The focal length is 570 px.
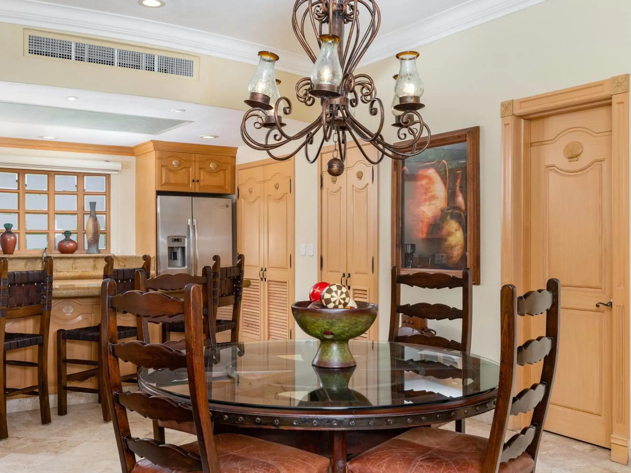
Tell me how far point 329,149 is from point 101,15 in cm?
202

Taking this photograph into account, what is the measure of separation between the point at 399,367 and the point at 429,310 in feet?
1.99

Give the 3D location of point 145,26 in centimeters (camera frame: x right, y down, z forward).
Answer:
(-117, -146, 393)

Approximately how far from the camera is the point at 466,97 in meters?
3.70

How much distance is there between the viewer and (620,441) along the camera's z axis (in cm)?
290

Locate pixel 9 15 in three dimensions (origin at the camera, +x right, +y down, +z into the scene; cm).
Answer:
(-191, -137, 354)

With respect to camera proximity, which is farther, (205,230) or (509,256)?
(205,230)

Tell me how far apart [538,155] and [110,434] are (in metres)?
3.05

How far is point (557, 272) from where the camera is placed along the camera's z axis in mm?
3324

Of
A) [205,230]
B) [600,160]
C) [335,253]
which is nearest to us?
[600,160]

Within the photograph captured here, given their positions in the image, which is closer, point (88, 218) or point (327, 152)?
point (327, 152)

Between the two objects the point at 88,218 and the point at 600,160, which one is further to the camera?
the point at 88,218

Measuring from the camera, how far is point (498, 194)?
11.4ft

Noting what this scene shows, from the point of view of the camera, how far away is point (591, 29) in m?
3.05

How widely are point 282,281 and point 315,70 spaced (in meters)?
3.88

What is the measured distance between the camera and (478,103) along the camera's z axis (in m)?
3.62

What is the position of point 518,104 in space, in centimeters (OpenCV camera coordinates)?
(120, -79, 337)

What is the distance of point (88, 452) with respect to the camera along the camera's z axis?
307cm

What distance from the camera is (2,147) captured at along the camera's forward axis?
6.32 m

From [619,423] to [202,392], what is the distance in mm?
2444

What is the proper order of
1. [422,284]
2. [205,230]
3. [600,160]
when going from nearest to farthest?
[422,284] → [600,160] → [205,230]

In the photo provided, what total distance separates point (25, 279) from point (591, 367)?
3.28 meters

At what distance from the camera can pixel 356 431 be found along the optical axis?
1.95m
